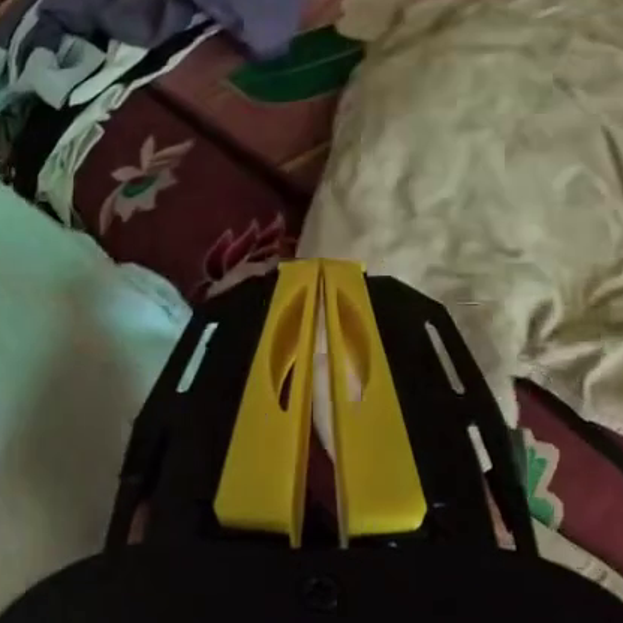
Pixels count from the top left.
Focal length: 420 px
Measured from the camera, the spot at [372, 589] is 4.8 centimetres away.
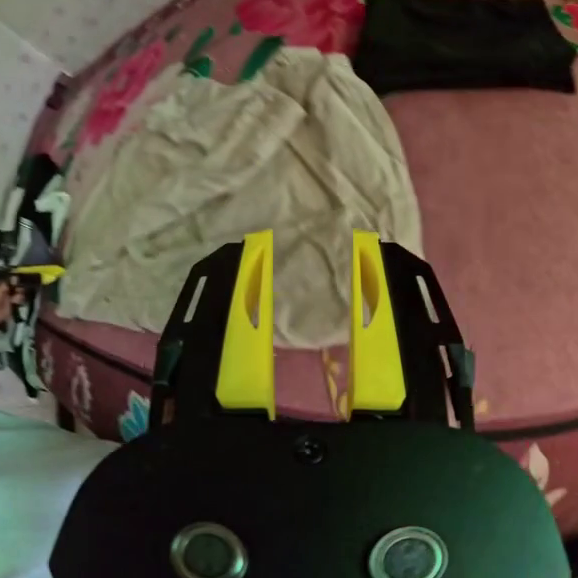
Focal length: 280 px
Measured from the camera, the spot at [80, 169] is 70.9 centimetres away.
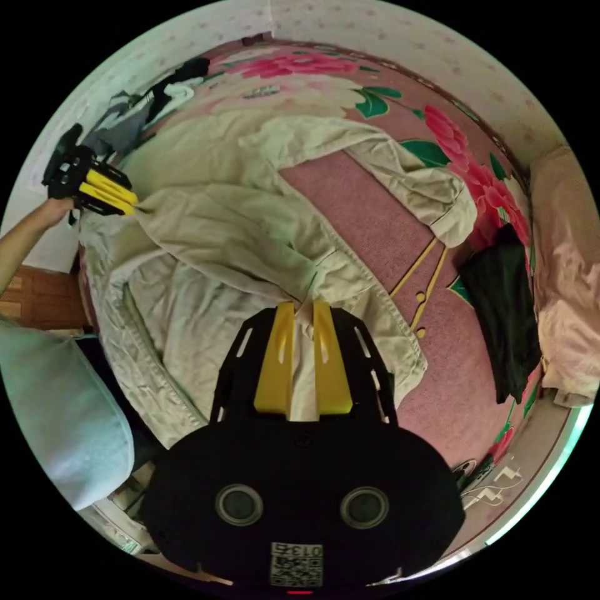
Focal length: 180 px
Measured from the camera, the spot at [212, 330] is 19.2 centimetres away.
